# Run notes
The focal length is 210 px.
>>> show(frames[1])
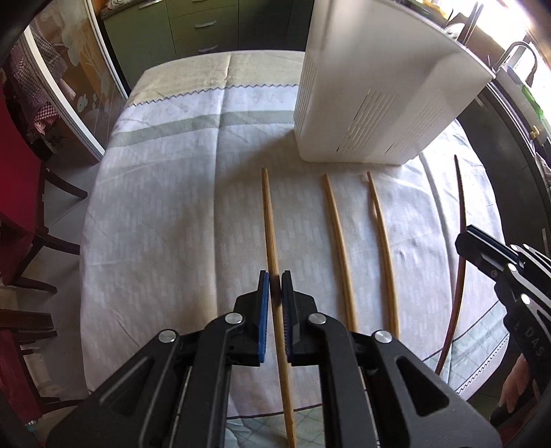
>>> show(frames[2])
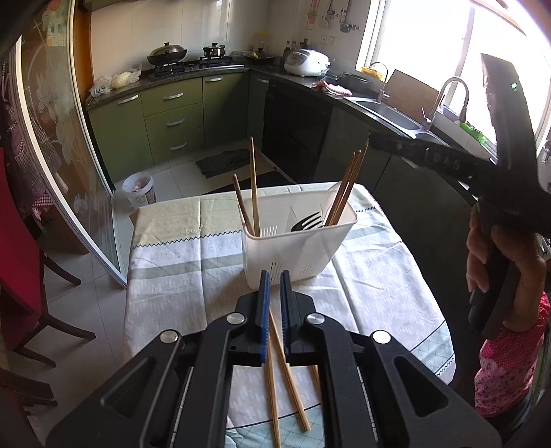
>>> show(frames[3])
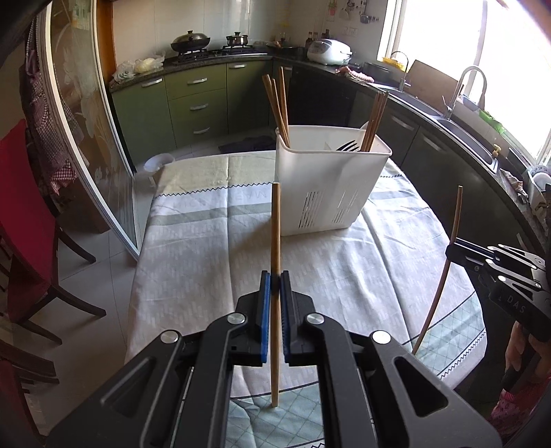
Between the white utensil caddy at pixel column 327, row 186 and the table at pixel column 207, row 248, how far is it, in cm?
Roughly 19.6 cm.
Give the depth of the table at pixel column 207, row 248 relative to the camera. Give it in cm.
Roughly 31.0 cm.
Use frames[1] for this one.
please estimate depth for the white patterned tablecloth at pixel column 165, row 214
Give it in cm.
Roughly 16.7 cm.
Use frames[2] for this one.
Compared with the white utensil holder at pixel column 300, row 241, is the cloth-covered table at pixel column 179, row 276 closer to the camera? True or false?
False.
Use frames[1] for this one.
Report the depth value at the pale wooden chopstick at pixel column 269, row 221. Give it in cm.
Roughly 15.2 cm.
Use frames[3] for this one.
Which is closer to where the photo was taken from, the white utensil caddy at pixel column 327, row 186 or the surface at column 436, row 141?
The white utensil caddy at pixel column 327, row 186.
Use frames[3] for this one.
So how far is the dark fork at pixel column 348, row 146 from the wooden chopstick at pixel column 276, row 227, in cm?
Roughly 16.5 cm.
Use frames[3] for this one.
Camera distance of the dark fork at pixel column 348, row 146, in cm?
Roughly 23.3 cm.
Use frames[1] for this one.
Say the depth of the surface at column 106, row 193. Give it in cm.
Roughly 16.7 cm.
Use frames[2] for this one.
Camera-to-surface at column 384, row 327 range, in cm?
Roughly 31.6 cm.
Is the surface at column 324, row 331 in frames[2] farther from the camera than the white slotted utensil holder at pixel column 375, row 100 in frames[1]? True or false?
False.
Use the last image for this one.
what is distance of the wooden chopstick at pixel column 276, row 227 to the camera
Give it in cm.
Roughly 13.3 cm.
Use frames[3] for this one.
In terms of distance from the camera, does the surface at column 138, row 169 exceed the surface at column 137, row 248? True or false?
True.
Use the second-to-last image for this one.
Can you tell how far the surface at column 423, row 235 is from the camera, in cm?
Roughly 81.5 cm.
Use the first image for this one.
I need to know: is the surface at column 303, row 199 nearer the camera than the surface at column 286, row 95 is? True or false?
True.
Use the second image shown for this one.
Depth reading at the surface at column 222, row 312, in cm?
Roughly 31.3 cm.
